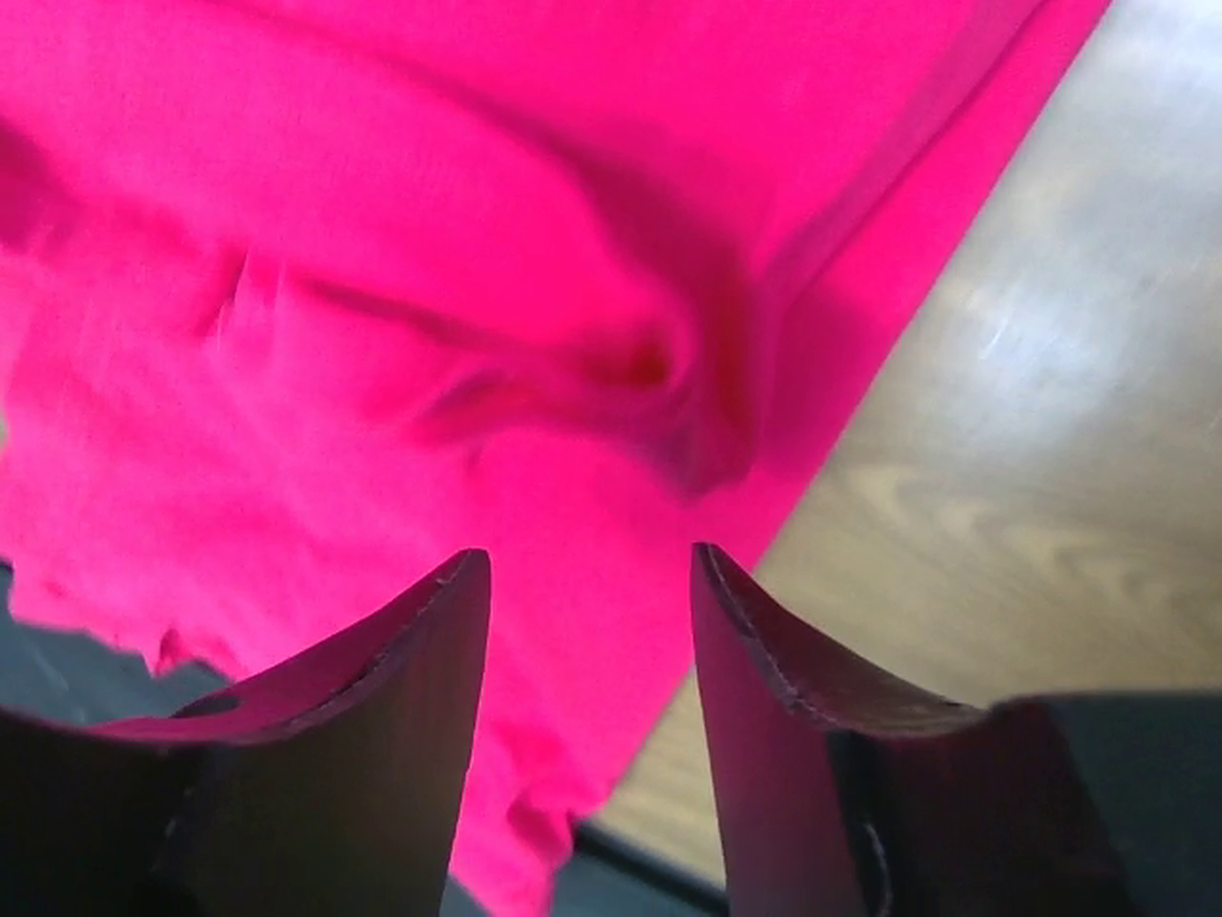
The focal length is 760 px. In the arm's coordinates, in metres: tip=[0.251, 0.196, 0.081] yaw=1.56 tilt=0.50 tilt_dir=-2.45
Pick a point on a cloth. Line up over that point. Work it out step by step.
Cloth: at (382, 287)
Where the gripper would land: (651, 464)
Error right in the picture ≈ -0.066 m
Error up in the picture ≈ 0.039 m
Picture right, in the arm's axes = (cos(yaw), sin(yaw)) = (cos(1.56), sin(1.56)) = (0.011, 1.000)
Picture up, in the arm's axes = (-sin(yaw), cos(yaw)) = (-1.000, 0.011)
Move = error right × picture right + error up × picture up = -0.066 × (0.011, 1.000) + 0.039 × (-1.000, 0.011) = (-0.040, -0.066) m
Goal = tip + move = (0.251, 0.196) + (-0.040, -0.066) = (0.211, 0.130) m
Length of the move = √((-0.040)² + (-0.066)²) = 0.077 m
Lined up before the move (within 0.02 m)? 0.077 ≥ 0.02, so no
